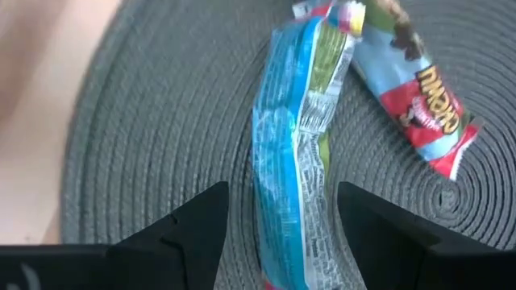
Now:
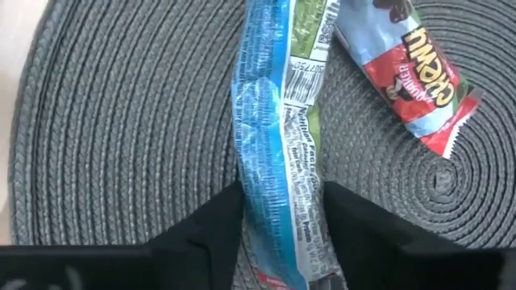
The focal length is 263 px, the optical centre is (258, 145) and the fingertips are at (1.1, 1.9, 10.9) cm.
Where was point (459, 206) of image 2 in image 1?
[463, 222]
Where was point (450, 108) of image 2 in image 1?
[455, 135]
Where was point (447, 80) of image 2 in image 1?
[454, 111]
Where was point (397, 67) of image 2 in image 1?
[410, 98]
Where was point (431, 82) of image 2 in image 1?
[440, 112]
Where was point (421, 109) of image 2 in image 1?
[430, 136]
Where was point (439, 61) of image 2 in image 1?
[447, 95]
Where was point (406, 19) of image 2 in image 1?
[419, 59]
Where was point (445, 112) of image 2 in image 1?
[451, 139]
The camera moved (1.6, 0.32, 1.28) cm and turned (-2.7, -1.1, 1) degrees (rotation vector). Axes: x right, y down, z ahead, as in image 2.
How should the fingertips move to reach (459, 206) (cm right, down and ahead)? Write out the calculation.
Same point in image 1: (463, 222)
Lens distortion: small
With the camera's turn undone = (463, 222) rotated by (2.7, 1.1, -1) degrees = (470, 206)
Shift in x = 470 − 459 = 11 px
Pixels from centre = 470 − 258 = 212 px
Depth = (focal length × move right − pixels from centre × move ahead) / shift = (263 × 1.6 − 212 × 1.28) / 11 = (420.8 − 271.36) / 11 = 149.44 / 11 = 13.6 cm
Right of the camera ≈ 10.6 cm
Down from the camera ≈ 3.2 cm
From the fingertips = (right, down, depth) − fingertips = (10.6, 3.2, 13.6) − (1.1, 1.9, 10.9) = (9.5, 1.3, 2.7) cm
Between the fingers? no
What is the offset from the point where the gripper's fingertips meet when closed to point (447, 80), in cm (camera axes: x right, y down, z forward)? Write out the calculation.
Same point in image 1: (454, 111)
Lens distortion: small
With the camera's turn undone = (454, 111) rotated by (2.7, 1.1, -1) degrees = (463, 94)
Shift in x = 463 − 447 = 16 px
Pixels from centre = 463 − 258 = 205 px
Depth = (focal length × move right − pixels from centre × move ahead) / shift = (263 × 1.6 − 205 × 1.28) / 16 = (420.8 − 262.4) / 16 = 158.4 / 16 = 9.9 cm
Right of the camera = (x − centre x) × depth / focal length = (447 − 258) × 9.9 / 263 = 7.1 cm
Down from the camera = (y − centre y) × depth / focal length = (80 − 145) × 9.9 / 263 = -2.4 cm
From the fingertips = (right, down, depth) − fingertips = (7.1, -2.4, 9.9) − (1.1, 1.9, 10.9) = (6.0, -4.3, -1.0) cm
Between the fingers? no
